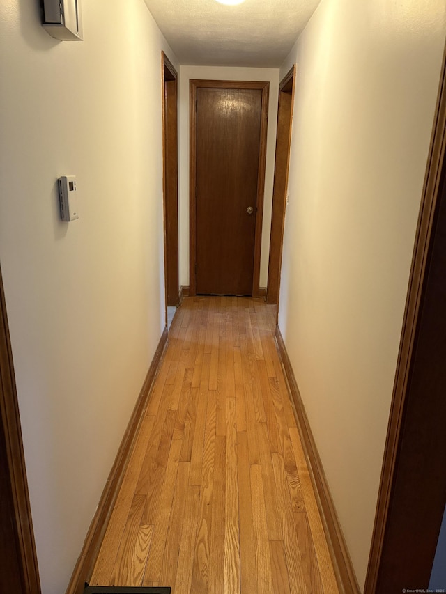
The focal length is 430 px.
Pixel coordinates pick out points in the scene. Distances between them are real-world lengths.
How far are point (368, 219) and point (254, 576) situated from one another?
4.39 feet

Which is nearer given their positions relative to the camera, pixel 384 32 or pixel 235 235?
pixel 384 32

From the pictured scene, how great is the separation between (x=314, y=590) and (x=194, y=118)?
12.7 ft

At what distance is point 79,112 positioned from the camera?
138cm

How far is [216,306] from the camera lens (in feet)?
14.5

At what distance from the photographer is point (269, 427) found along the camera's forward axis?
2436 millimetres

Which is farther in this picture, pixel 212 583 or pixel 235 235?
pixel 235 235

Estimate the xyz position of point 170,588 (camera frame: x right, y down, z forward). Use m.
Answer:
(-0.18, 1.02, 1.49)

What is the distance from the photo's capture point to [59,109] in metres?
1.21

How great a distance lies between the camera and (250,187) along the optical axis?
437 centimetres

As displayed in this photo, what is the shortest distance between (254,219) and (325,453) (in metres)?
2.99

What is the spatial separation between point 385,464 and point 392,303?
0.45 meters

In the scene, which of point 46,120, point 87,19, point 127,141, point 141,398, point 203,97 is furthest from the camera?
point 203,97

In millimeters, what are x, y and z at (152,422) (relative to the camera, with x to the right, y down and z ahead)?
(-405, 725, 2463)

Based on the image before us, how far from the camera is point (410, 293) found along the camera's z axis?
1.05 meters

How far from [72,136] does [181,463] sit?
1.58m

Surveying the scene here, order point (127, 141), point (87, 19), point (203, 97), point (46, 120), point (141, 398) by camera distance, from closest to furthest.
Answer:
point (46, 120) → point (87, 19) → point (127, 141) → point (141, 398) → point (203, 97)

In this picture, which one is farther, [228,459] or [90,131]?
[228,459]

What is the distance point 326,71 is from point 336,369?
146cm

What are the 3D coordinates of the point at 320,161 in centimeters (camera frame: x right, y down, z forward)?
(50, -70, 220)

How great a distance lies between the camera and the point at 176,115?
3924 mm

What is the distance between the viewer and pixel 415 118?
1.08 meters

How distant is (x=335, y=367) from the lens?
176cm
